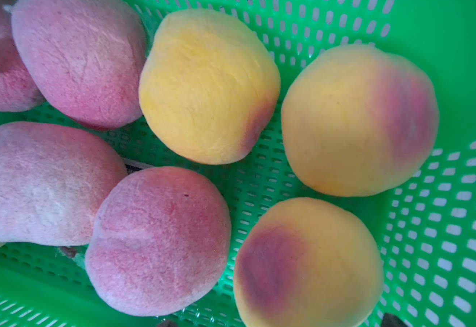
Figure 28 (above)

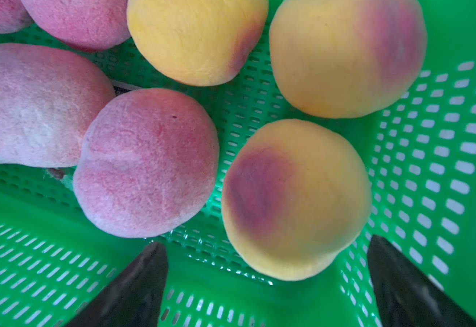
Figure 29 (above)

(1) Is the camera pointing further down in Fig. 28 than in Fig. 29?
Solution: No
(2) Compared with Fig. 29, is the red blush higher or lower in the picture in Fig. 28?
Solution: Lower
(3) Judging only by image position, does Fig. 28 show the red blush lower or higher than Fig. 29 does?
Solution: Lower
